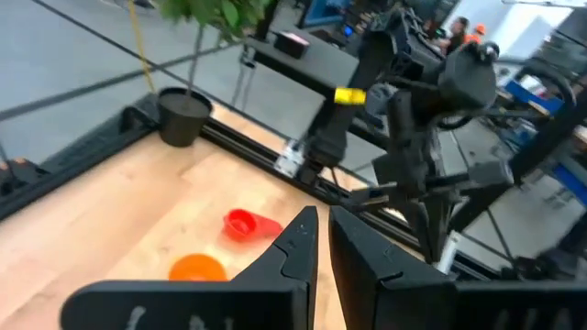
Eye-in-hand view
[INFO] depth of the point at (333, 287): 55.9 centimetres
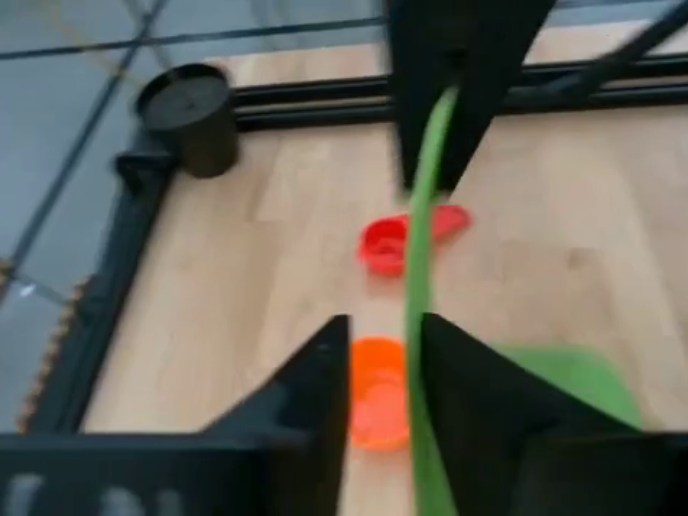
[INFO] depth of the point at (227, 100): 52.9 centimetres
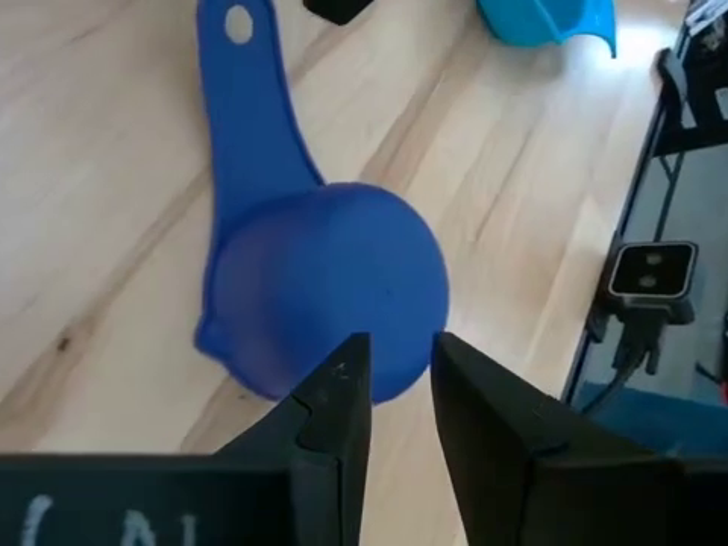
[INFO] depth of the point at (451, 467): 9.1 centimetres
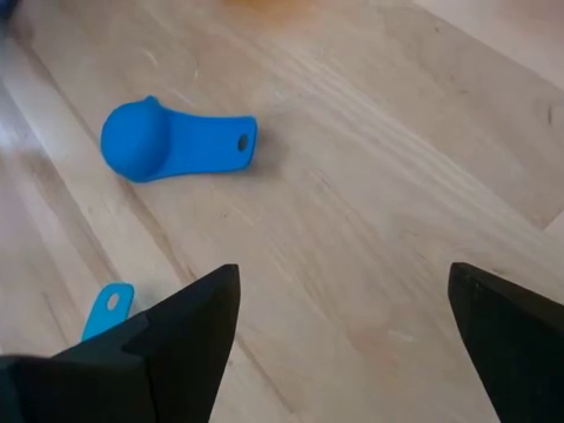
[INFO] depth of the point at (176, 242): 23.8 centimetres
